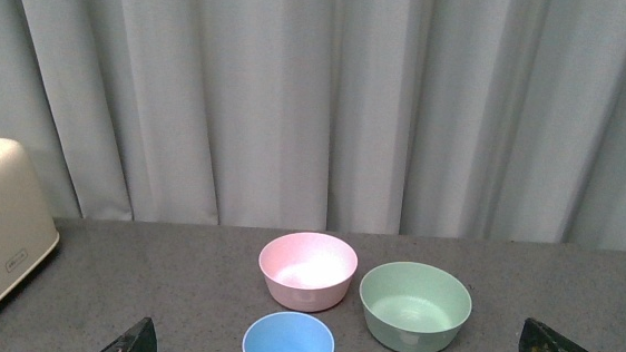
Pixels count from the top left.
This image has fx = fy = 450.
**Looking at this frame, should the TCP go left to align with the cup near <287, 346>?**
yes

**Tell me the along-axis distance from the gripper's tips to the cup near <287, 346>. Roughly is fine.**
Still 9 inches.

